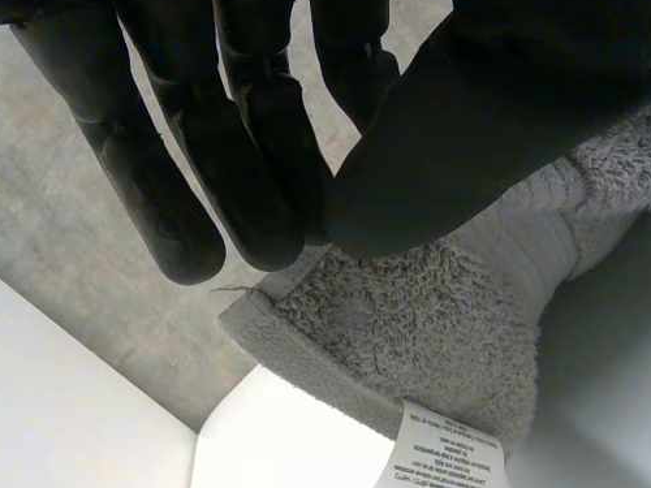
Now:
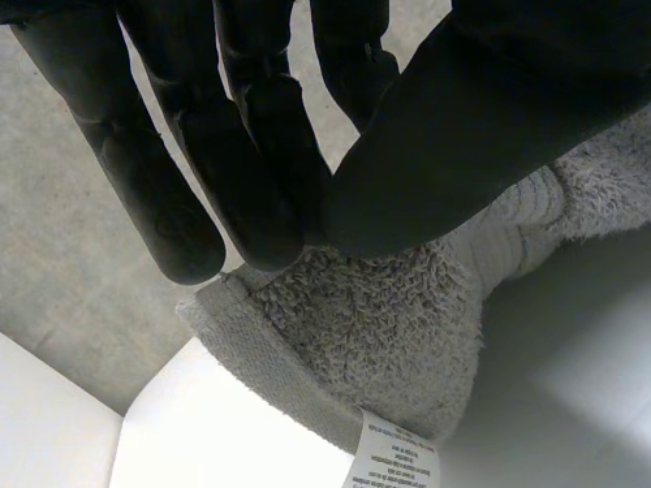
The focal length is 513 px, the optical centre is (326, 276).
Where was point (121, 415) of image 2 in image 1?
[196, 432]
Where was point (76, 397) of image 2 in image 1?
[154, 413]
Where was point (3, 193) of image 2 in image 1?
[93, 215]
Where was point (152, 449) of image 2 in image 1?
[231, 468]
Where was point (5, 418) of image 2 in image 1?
[93, 431]
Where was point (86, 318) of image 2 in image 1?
[165, 335]
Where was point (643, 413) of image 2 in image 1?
out of view
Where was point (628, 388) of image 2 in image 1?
out of view
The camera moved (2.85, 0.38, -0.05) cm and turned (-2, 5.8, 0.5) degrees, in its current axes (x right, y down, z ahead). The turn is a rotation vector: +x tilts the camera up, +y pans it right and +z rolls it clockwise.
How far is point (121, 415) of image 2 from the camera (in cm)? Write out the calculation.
In image 1: (196, 432)
Lens distortion: small
Without the rotation = (196, 432) rotated by (2, -5.8, -0.5) degrees = (142, 419)
Disparity in x = 142 - 121 = 21 px
Pixels from centre = 142 - 326 = -184 px
Depth = (focal length * move right - pixels from centre * move ahead) / disparity = (513 * 2.85 - (-184) * (-0.05)) / 21 = (1462.05 - 9.2) / 21 = 1452.85 / 21 = 69.2 cm
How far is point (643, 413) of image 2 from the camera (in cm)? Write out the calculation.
In image 1: out of view, so can't triangulate
Depth ≈ 16.7 cm
